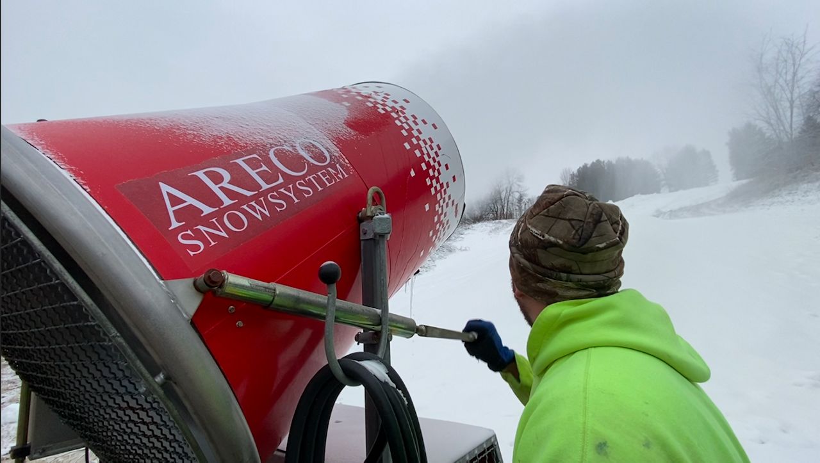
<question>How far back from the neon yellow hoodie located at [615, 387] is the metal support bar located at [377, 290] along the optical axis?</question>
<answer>Close to 1.7 feet.</answer>
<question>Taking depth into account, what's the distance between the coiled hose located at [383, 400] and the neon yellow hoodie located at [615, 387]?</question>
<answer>Roughly 1.7 feet in a straight line.</answer>
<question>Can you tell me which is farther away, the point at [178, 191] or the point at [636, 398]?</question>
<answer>the point at [178, 191]</answer>
